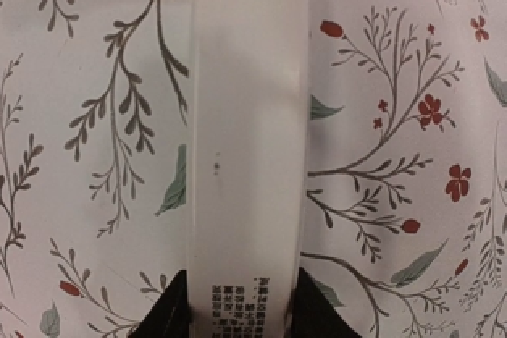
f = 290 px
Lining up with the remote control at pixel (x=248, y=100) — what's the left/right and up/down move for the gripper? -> right by 0.1 inches, up by 2.6 inches
